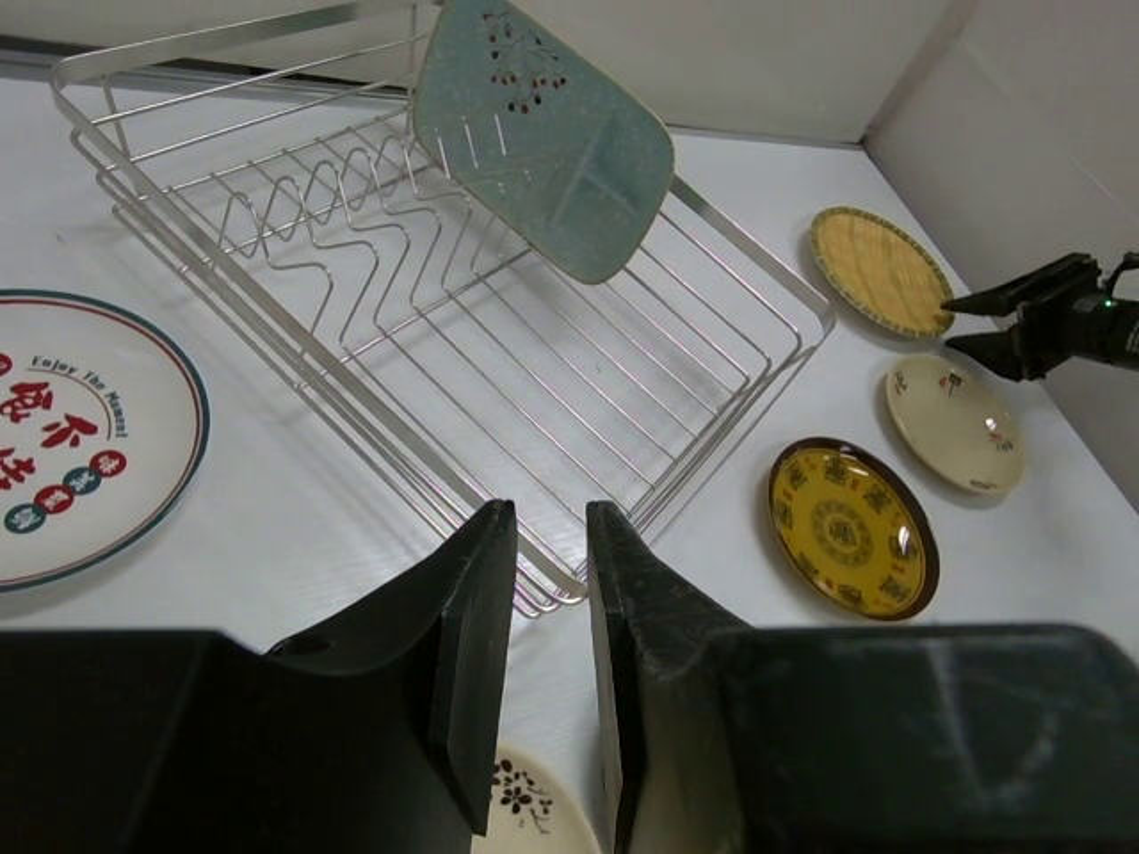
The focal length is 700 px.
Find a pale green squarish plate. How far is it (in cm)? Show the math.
Location: (579, 182)
Endpoints: (484, 201), (588, 64)
Span in pixels = √((588 - 484)² + (201 - 64)²) = 172 px
Physical span ≈ 12.6 cm
Distance = focal length × physical span / span in pixels = 700 × 12.6 / 172 = 51.3 cm
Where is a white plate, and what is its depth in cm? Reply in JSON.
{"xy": [104, 413], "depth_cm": 38.0}
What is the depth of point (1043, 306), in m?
0.622
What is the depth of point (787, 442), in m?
0.560
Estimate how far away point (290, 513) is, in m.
0.391
